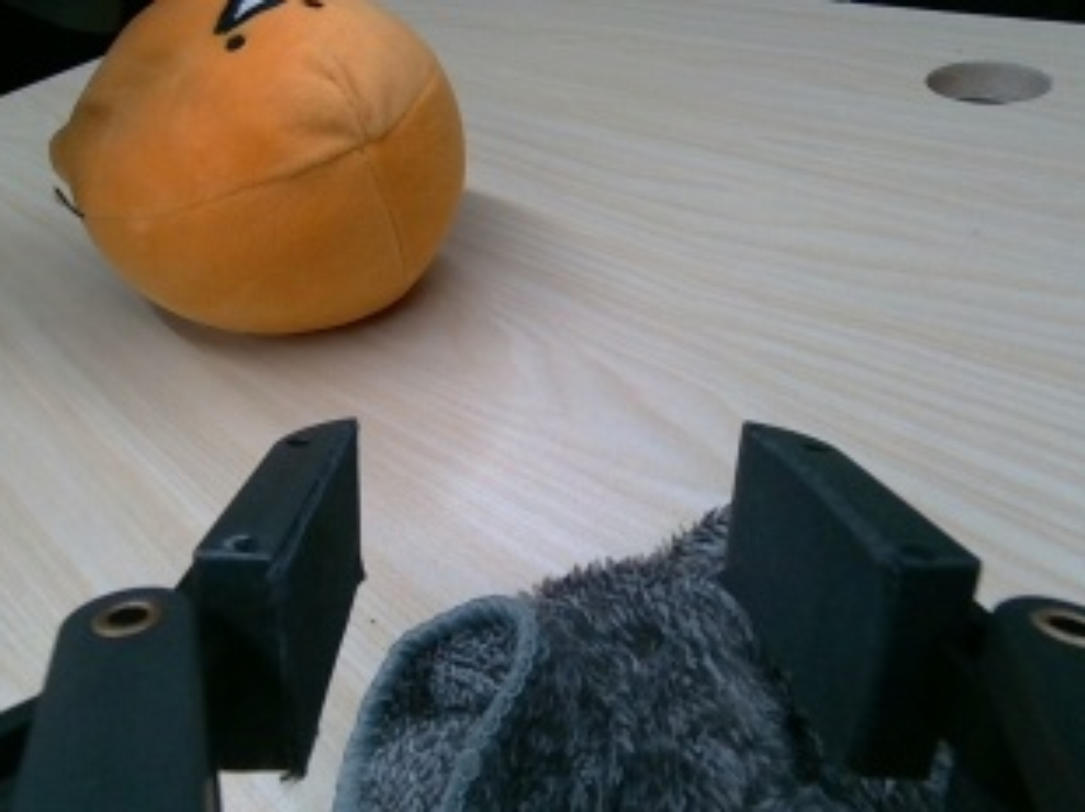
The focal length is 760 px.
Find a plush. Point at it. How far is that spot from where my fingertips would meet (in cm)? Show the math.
Where the fingertips would meet: at (531, 464), depth ≈ 11.2 cm
Plush: at (257, 155), depth ≈ 21.0 cm
Ahead = object depth - fingertip depth = 21.0 - 11.2 = 9.8 cm
Right of the fingertips ≈ -6.8 cm
Down from the fingertips ≈ -8.0 cm
Total distance = √(ahead² + right² + down²) = √(9.8² + (-6.8)² + (-8.0)²) = 14.4 cm
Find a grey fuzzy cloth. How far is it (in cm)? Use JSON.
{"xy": [579, 712], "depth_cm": 13.5}
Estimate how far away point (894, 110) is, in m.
0.34
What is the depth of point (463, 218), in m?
0.32
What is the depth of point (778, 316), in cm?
24.6
